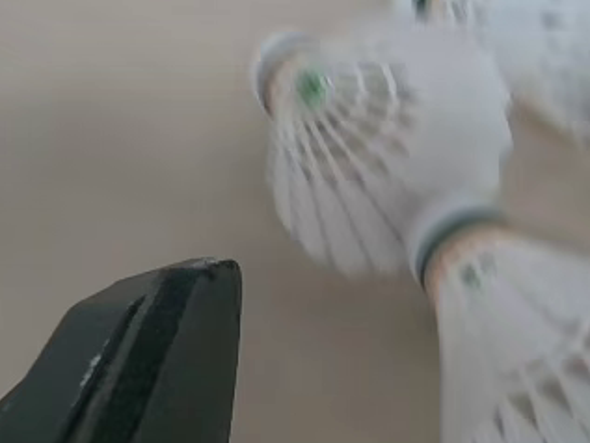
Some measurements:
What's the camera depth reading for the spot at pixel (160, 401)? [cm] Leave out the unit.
7.0
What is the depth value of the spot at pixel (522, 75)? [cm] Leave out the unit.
18.1
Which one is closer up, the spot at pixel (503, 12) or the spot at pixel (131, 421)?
spot at pixel (131, 421)
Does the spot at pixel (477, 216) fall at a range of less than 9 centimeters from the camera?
No.
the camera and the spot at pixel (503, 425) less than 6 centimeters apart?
No.
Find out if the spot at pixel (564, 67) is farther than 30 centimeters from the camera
No.
